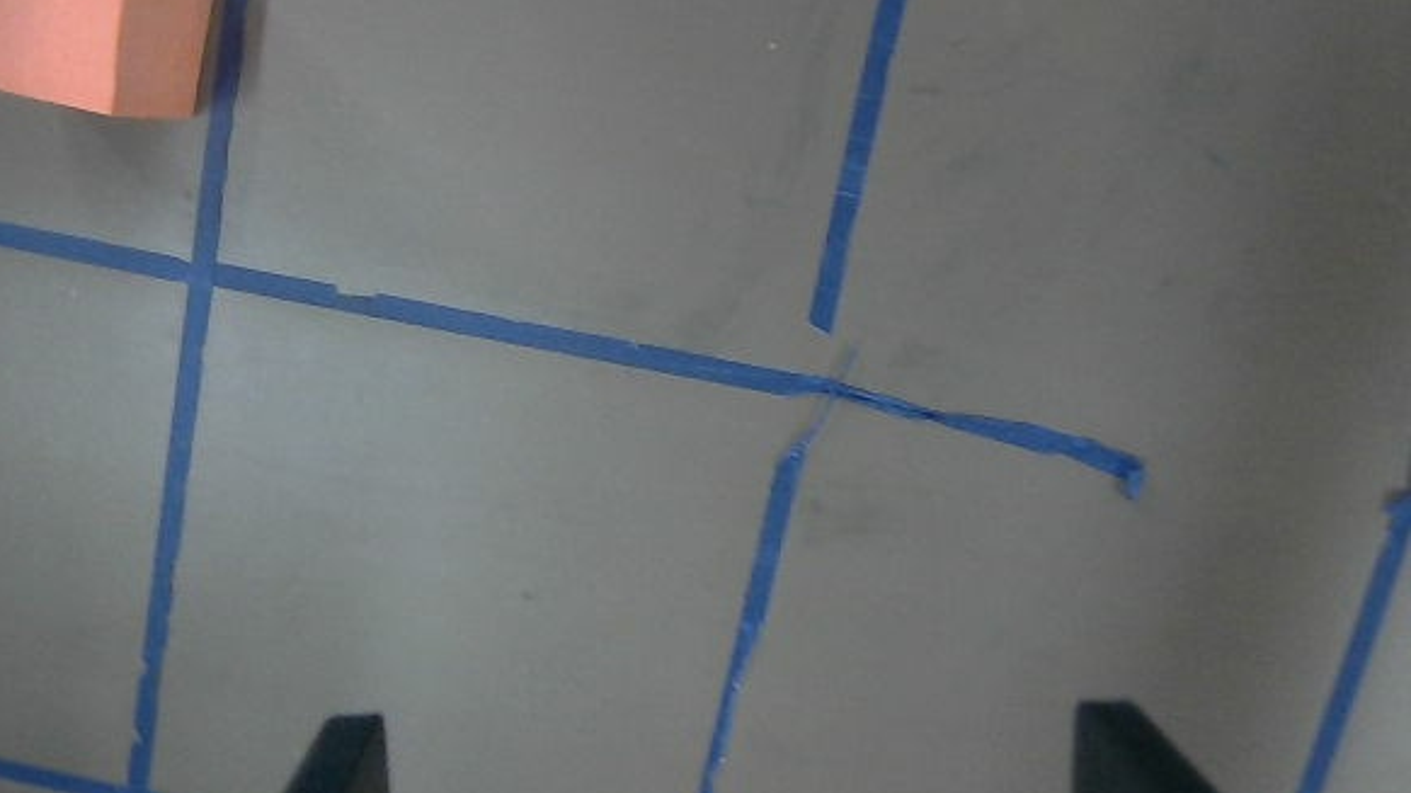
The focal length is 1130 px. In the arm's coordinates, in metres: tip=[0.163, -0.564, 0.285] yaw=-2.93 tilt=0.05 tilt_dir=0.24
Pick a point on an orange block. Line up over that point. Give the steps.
Orange block: at (83, 10)
Going straight down, the gripper lands at: (714, 398)
Gap right in the picture ≈ -0.206 m
Gap up in the picture ≈ 0.146 m
Picture right, in the arm's axes = (cos(yaw), sin(yaw)) = (cos(-2.93), sin(-2.93)) = (-0.978, -0.210)
Picture up, in the arm's axes = (-sin(yaw), cos(yaw)) = (0.210, -0.978)
Move = gap right * picture right + gap up * picture up = -0.206 * (-0.978, -0.210) + 0.146 * (0.210, -0.978) = (0.232, -0.100) m
New position = tip + move = (0.163, -0.564) + (0.232, -0.100) = (0.395, -0.664) m
Length of the move = sqrt(0.232^2 + (-0.100)^2) = 0.253 m
Already lined up (within 0.02 m)? 0.253 >= 0.02, so no
